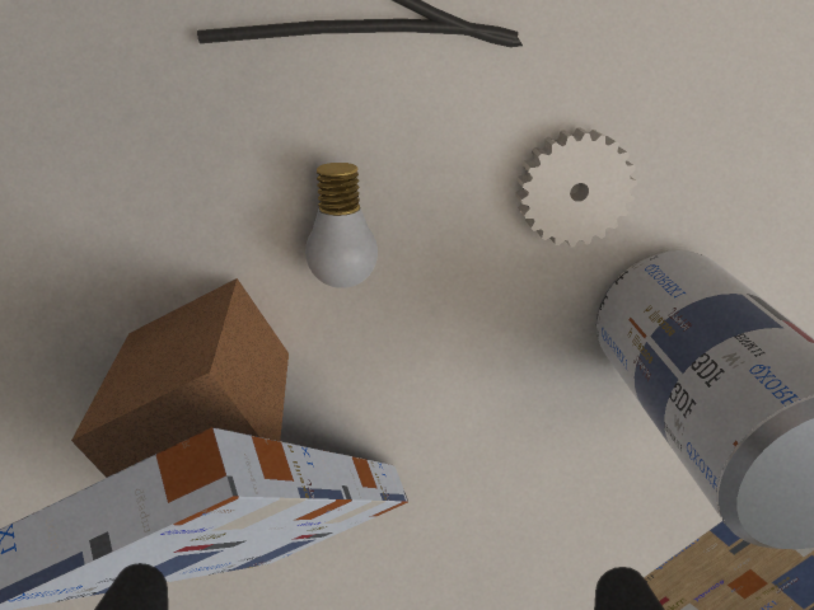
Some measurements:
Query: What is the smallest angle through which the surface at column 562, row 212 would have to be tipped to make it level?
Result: 0°.
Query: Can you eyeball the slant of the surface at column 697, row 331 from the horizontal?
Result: 90°.
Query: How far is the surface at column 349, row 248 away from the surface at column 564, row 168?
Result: 3.7 in.
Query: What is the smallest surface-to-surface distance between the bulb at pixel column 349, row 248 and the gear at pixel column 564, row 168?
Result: 2.5 in.
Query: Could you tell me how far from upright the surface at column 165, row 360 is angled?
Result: 0°.
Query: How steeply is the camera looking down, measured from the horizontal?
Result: 63°.
